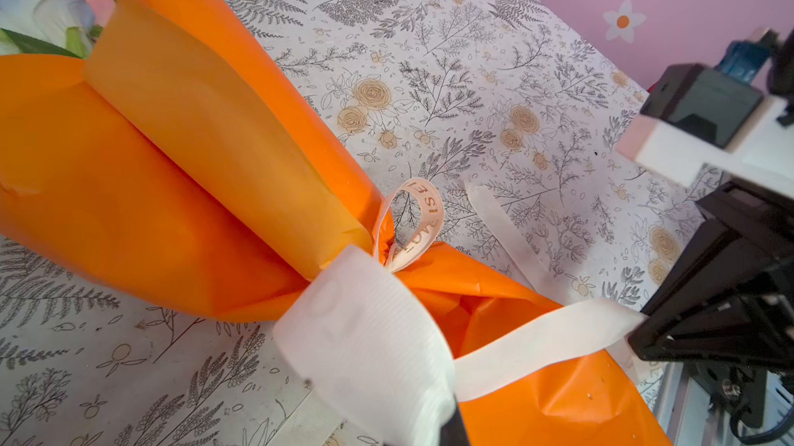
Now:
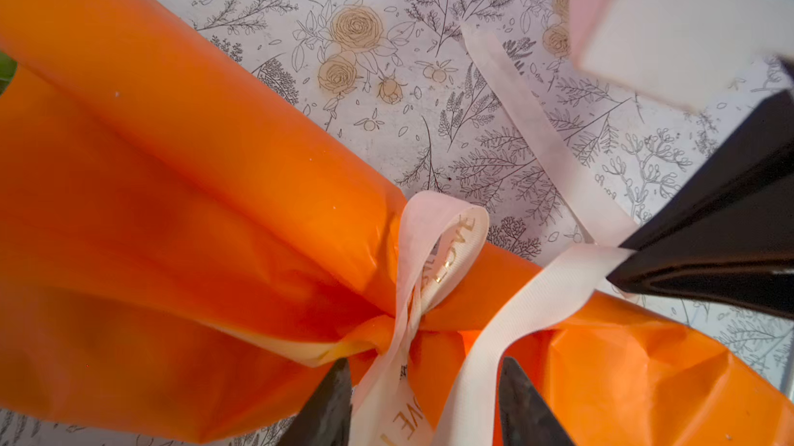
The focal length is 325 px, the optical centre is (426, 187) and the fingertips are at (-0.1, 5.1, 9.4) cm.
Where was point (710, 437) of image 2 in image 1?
[578, 393]
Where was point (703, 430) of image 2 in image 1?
[573, 388]
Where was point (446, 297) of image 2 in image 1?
[410, 264]
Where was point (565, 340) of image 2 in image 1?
[488, 307]
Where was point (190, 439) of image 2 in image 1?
[205, 313]
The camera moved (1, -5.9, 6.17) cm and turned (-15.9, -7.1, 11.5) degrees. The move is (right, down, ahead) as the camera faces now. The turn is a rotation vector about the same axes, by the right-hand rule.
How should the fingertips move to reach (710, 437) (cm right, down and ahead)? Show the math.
Match in image 1: (578, 393)
Lens distortion: small
Without the rotation = (578, 393) rotated by (15.9, 7.1, -11.5) degrees = (638, 258)
Shift in y = 258 - 437 = -179 px
Pixels from centre = 258 - 187 = 71 px
Depth = (focal length * move down - pixels from centre * move ahead) / shift = (325 * (-5.9) - 71 * 6.17) / (-179) = (-1917.5 - 438.07) / (-179) = -2355.57 / (-179) = 13.2 cm
Right of the camera: about 11.6 cm
Down from the camera: about 9.5 cm
Offset = (right, down, depth) - fingertips = (11.6, 9.5, 13.2) - (-0.1, 5.1, 9.4) = (11.7, 4.4, 3.8) cm
Is that point where the fingertips would close? no
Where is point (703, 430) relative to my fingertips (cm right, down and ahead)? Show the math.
Match in image 1: (573, 388)
Lens distortion: small
Without the rotation = (573, 388) rotated by (15.9, 7.1, -11.5) degrees = (633, 255)
Shift in y = 255 - 430 = -175 px
Pixels from centre = 255 - 187 = 68 px
Depth = (focal length * move down - pixels from centre * move ahead) / shift = (325 * (-5.9) - 68 * 6.17) / (-175) = (-1917.5 - 419.56) / (-175) = -2337.06 / (-175) = 13.4 cm
Right of the camera: about 11.5 cm
Down from the camera: about 9.4 cm
Offset = (right, down, depth) - fingertips = (11.5, 9.4, 13.4) - (-0.1, 5.1, 9.4) = (11.6, 4.3, 4.0) cm
Is that point where the fingertips would close? no
